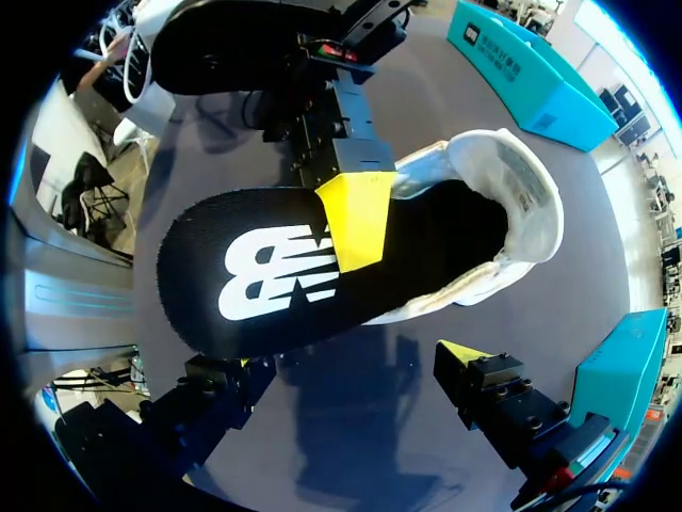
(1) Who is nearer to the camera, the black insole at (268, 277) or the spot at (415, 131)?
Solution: the black insole at (268, 277)
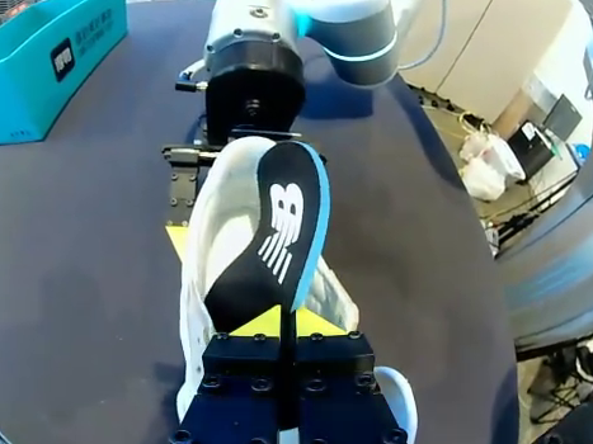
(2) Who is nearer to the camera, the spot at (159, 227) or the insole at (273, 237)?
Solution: the insole at (273, 237)
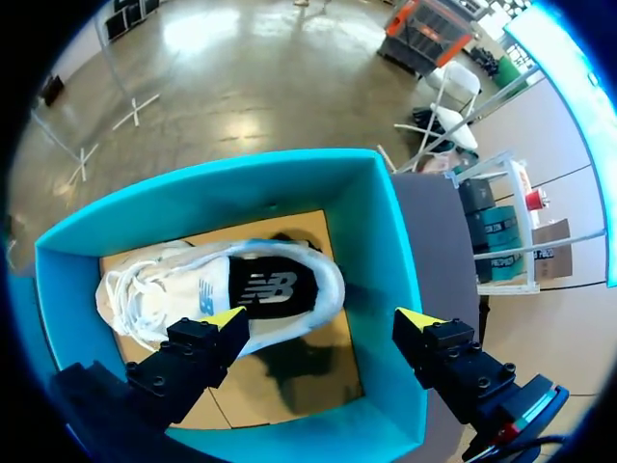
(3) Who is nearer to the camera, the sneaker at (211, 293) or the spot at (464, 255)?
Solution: the sneaker at (211, 293)
